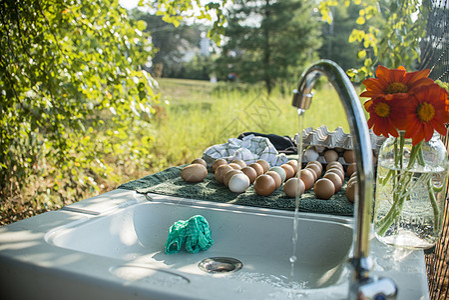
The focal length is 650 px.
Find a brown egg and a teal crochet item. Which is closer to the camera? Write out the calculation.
Brown egg: at (194, 173), depth ≈ 151.0 cm
Teal crochet item: at (189, 235), depth ≈ 127.6 cm
Compare the depths: 127.6 < 151.0
Closer to the camera: teal crochet item
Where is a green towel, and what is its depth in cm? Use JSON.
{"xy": [226, 196], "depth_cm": 140.8}
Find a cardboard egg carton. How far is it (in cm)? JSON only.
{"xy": [333, 141], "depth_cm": 163.9}
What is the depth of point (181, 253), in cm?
129.7
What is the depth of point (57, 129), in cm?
202.6
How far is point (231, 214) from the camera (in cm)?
133.4
